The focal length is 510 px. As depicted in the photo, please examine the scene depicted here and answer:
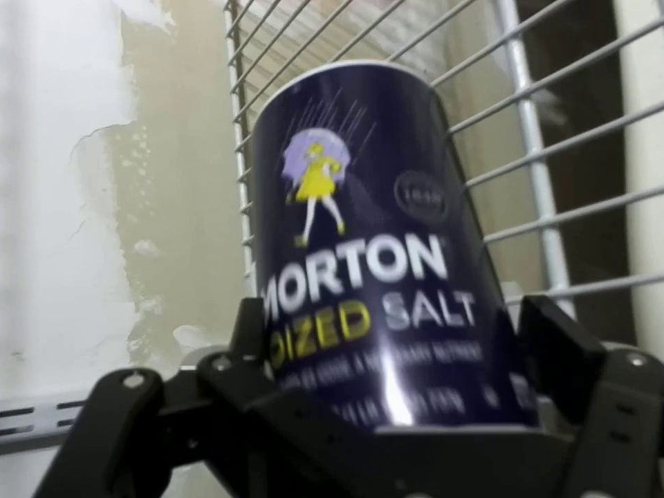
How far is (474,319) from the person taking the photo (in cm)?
13.8

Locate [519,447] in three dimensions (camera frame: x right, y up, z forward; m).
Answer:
(0.033, -0.036, 0.093)

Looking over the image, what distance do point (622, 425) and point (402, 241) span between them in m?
0.069

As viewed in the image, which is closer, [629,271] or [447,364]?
[447,364]

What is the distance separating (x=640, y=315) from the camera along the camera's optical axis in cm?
31.4

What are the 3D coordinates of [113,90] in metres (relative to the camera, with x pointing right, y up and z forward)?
(-0.169, 0.122, 0.382)

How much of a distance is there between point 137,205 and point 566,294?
0.296 meters

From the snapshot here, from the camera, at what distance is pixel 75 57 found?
0.371 m

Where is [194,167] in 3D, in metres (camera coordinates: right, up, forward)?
(-0.112, 0.066, 0.404)

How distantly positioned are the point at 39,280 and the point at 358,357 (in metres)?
0.268

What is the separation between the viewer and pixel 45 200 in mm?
329

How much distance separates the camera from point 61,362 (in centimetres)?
31.0

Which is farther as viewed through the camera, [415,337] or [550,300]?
[550,300]

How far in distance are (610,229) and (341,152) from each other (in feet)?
0.894

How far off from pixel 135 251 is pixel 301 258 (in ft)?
0.812

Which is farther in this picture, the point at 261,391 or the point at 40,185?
the point at 40,185

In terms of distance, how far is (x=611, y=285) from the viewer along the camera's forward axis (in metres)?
0.175

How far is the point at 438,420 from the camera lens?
0.121m

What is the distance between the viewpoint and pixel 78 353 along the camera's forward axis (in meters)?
0.318

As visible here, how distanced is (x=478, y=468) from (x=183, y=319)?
0.308 m

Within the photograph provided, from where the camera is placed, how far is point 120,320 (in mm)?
338

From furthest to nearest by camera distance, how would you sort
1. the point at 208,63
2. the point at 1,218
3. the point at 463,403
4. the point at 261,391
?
the point at 208,63 → the point at 1,218 → the point at 463,403 → the point at 261,391

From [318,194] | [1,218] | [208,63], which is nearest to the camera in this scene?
[318,194]
